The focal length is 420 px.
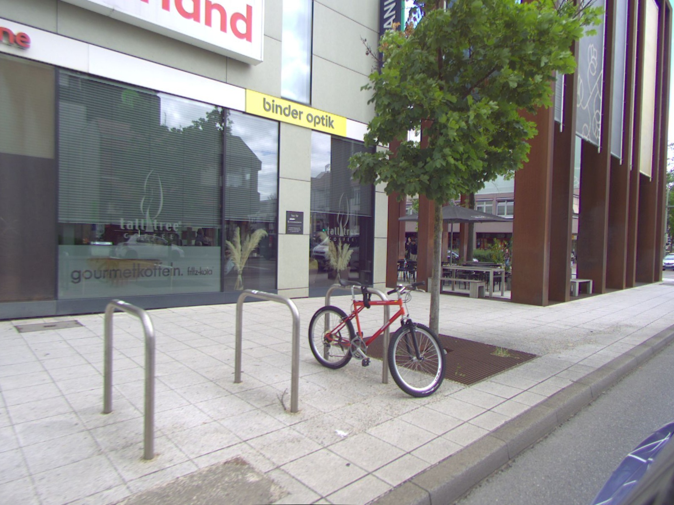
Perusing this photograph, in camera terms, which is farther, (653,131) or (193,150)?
(653,131)

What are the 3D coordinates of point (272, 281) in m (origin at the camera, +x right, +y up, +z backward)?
(-1.47, -0.64, -9.44)

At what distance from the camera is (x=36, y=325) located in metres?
5.80

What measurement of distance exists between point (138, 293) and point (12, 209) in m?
2.30

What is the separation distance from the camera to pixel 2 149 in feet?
19.2

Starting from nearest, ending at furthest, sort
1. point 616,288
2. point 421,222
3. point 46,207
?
point 46,207
point 421,222
point 616,288

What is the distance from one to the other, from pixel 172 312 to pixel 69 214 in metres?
2.28

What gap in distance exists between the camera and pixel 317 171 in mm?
10279

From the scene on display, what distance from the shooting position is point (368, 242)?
11.7 m

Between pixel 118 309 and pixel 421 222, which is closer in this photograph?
pixel 118 309

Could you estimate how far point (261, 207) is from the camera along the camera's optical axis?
362 inches

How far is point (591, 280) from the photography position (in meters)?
14.0

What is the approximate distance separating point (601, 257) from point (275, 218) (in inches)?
433

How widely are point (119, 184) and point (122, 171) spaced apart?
0.22 meters

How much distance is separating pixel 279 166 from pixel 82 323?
16.6ft

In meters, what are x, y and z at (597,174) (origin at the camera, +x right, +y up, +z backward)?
(8.37, 2.43, -14.19)

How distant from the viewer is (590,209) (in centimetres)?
1431

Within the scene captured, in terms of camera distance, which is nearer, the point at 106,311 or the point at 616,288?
the point at 106,311

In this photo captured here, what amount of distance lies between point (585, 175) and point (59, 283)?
15.2 m

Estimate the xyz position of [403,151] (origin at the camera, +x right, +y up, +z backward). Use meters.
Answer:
(0.81, 1.19, -5.19)

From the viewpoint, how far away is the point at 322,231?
1065 centimetres

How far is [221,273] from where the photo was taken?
848 cm

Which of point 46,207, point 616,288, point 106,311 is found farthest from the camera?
point 616,288
